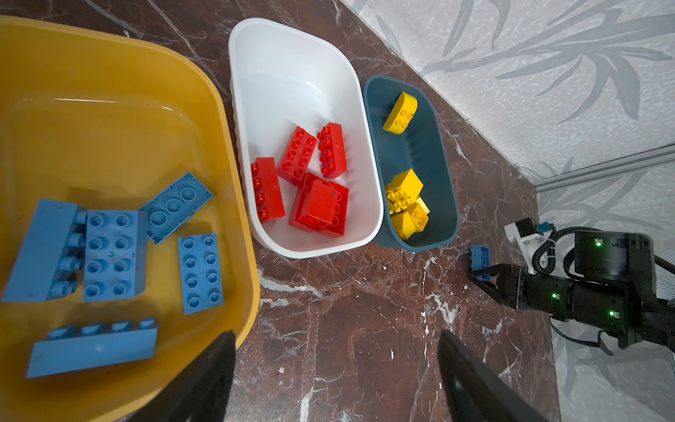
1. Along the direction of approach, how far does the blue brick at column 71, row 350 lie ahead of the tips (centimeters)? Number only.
4.4
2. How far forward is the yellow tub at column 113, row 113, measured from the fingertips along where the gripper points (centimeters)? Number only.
17.4
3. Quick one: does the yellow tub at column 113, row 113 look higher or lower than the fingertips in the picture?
higher
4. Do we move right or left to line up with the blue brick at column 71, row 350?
left
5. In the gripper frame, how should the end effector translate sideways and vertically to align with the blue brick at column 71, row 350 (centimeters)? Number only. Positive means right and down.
[-17.8, 6.4]
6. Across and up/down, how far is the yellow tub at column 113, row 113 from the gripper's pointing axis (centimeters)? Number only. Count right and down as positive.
[-20.3, -6.5]
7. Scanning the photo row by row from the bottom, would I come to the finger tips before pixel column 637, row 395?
no
